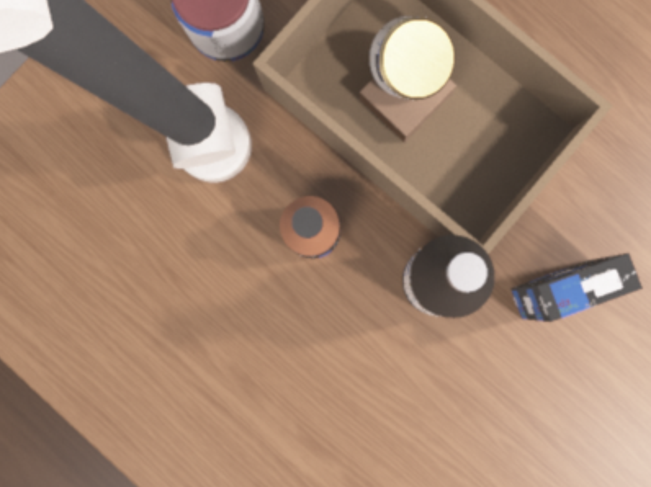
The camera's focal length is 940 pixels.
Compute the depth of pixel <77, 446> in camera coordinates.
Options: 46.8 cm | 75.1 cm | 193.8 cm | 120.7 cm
193.8 cm
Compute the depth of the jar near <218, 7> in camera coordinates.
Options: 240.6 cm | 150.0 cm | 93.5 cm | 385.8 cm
93.5 cm
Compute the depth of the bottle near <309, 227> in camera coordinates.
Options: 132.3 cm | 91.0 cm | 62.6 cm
91.0 cm
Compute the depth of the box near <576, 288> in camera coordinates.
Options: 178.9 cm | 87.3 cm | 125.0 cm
87.3 cm
